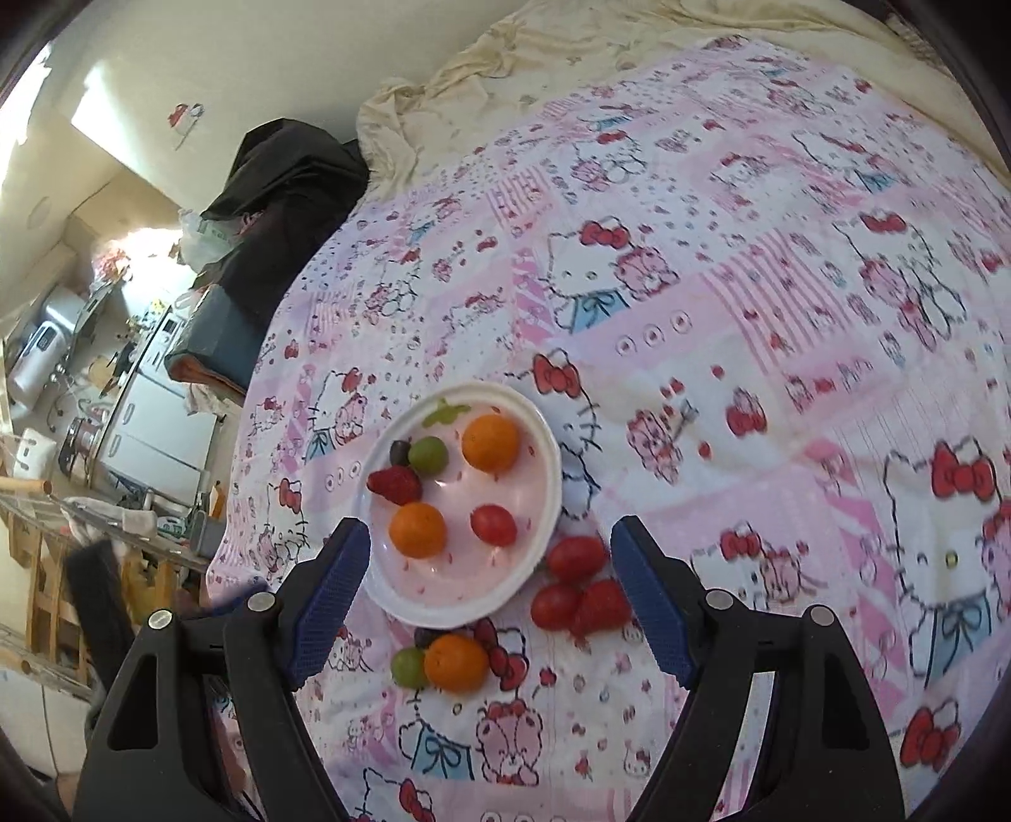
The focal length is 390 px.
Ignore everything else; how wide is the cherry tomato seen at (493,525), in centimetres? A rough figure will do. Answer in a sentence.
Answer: The breadth of the cherry tomato seen at (493,525) is about 3 centimetres.
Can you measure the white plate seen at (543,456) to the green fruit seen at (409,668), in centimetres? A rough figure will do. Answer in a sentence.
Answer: The direct distance between the white plate seen at (543,456) and the green fruit seen at (409,668) works out to 18 centimetres.
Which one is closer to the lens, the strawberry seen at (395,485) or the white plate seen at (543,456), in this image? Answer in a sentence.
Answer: In this photo, of the strawberry seen at (395,485) and the white plate seen at (543,456), the one closer to the camera is the white plate.
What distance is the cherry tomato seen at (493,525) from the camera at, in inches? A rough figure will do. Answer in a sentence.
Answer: Seen from the camera, the cherry tomato seen at (493,525) lies at a depth of 10 inches.
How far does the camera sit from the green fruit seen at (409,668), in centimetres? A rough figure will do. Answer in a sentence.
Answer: The estimated depth of the green fruit seen at (409,668) from the camera is 24 centimetres.
